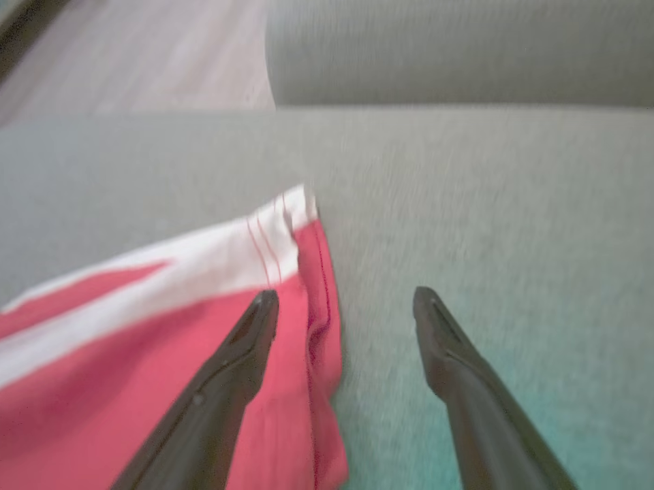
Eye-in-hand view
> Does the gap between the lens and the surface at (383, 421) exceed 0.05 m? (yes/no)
Yes
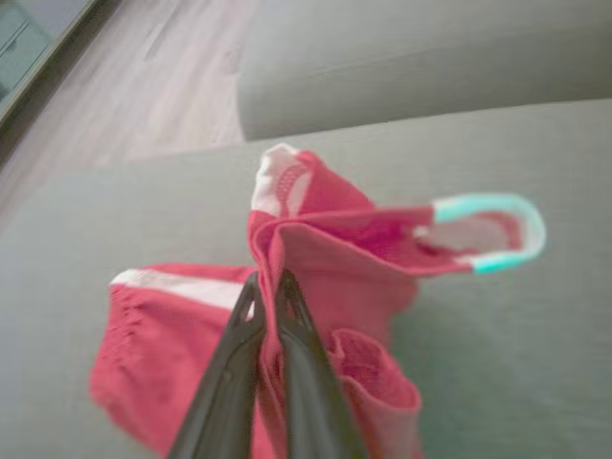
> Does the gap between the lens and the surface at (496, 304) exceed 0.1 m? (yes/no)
Yes
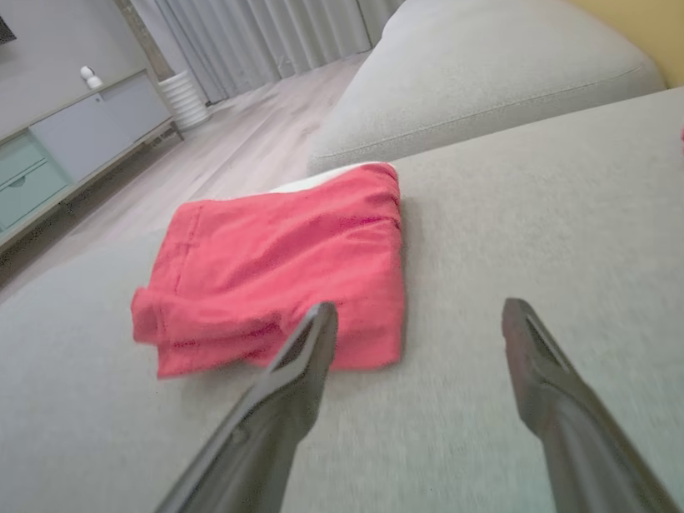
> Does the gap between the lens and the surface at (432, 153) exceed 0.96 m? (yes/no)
No
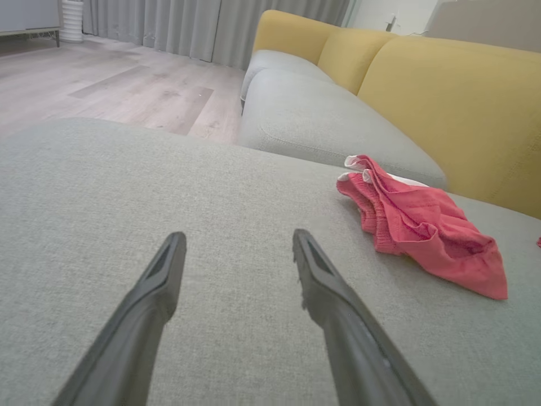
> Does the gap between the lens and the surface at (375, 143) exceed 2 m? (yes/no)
No
